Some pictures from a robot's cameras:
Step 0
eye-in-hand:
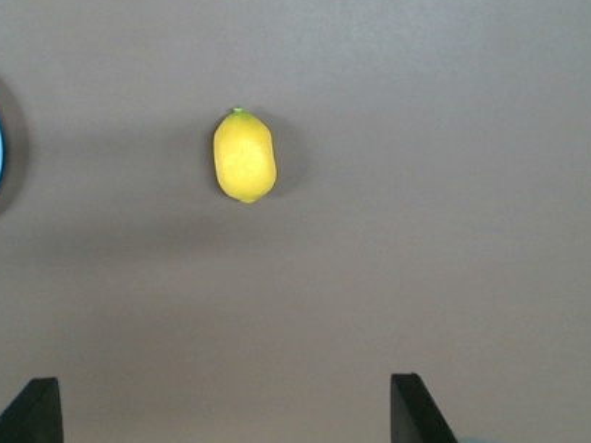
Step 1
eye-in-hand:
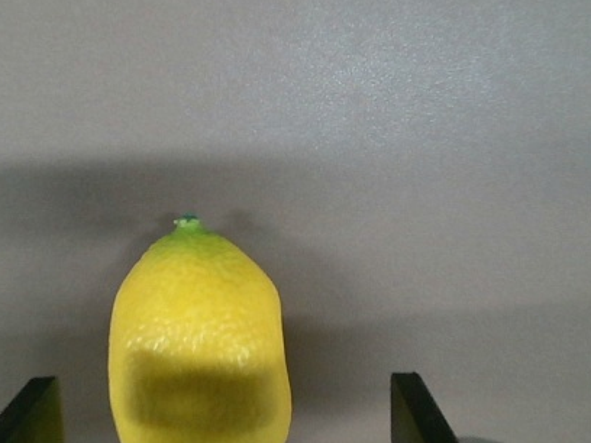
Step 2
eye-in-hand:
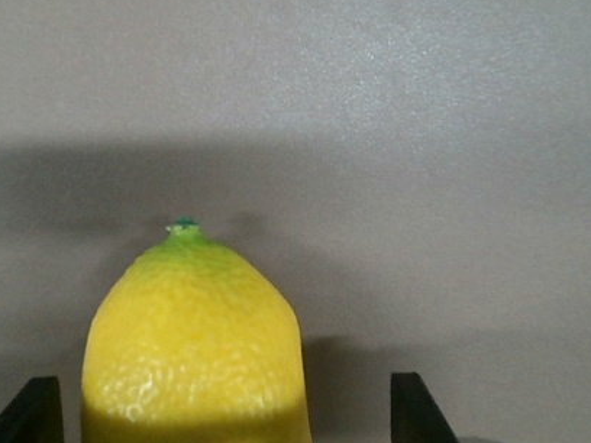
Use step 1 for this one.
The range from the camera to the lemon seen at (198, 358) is 6.6 in.
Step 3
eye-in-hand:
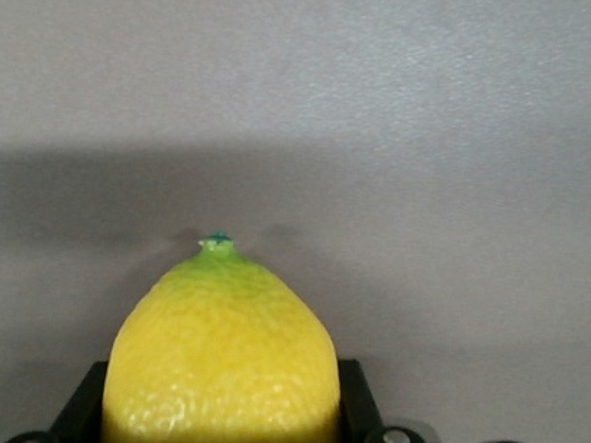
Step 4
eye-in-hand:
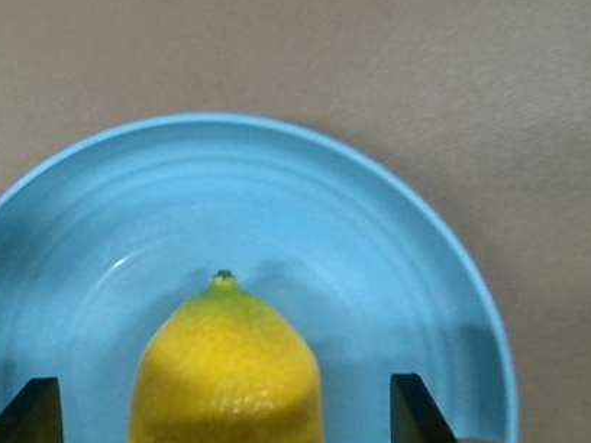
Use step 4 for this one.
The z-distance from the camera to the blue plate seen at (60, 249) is 7.6 in.
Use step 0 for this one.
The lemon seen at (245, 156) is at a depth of 20.4 in.
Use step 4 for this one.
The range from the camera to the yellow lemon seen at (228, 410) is 6.0 in.
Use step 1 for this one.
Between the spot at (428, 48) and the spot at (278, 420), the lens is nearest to the spot at (278, 420).
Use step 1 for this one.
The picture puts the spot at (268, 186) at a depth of 8.4 in.
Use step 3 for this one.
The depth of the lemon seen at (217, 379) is 4.7 in.
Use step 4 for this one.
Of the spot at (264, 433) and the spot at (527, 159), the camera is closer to the spot at (264, 433).
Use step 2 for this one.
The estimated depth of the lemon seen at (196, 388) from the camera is 5.0 in.
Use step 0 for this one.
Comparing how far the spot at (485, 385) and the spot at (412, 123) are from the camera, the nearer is the spot at (412, 123).
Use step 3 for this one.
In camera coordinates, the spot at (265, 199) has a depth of 6.4 in.
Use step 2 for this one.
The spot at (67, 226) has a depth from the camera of 6.7 in.
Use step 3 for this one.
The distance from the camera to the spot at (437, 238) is 6.6 in.
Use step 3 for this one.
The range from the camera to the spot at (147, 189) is 6.3 in.
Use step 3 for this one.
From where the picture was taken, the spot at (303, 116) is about 6.2 in away.
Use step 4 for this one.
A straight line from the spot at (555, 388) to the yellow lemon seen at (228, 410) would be 5.1 in long.
